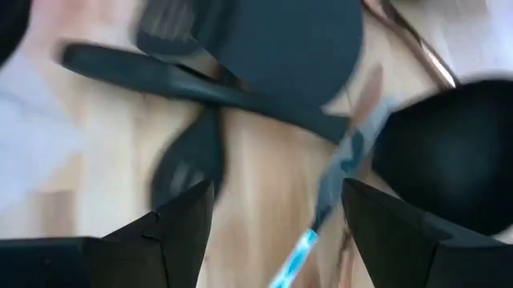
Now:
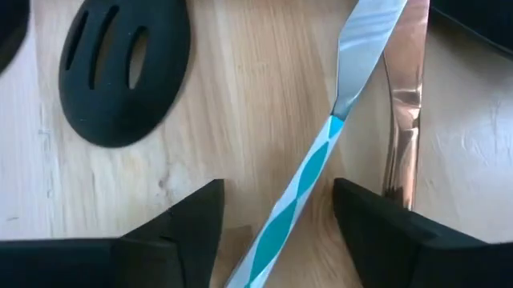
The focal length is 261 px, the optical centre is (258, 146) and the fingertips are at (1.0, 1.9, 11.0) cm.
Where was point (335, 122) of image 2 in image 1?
[312, 233]
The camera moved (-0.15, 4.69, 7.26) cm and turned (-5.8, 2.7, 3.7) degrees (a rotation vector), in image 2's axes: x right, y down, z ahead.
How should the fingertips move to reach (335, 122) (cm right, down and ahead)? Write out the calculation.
In image 1: (312, 233)
Lens distortion: small
Without the rotation = (312, 233) rotated by (5.8, -2.7, -3.7) degrees = (302, 201)
Parallax in y = 201 − 122 = 79 px
Pixels from centre = 201 − 146 = 55 px
Depth = (focal length × move down − pixels from centre × move ahead) ÷ parallax = (261 × 4.69 − 55 × 7.26) ÷ 79 = (1224.09 − 399.3) ÷ 79 = 824.79 ÷ 79 = 10.4 cm
Right of the camera = (x − centre x) × depth ÷ focal length = (335 − 258) × 10.4 ÷ 261 = 3.1 cm
Down from the camera = (y − centre y) × depth ÷ focal length = (122 − 146) × 10.4 ÷ 261 = -1.0 cm
From the fingertips = (right, down, depth) − fingertips = (3.1, -1.0, 10.4) − (1.0, 1.9, 11.0) = (2.1, -2.9, -0.6) cm
Between the fingers? no
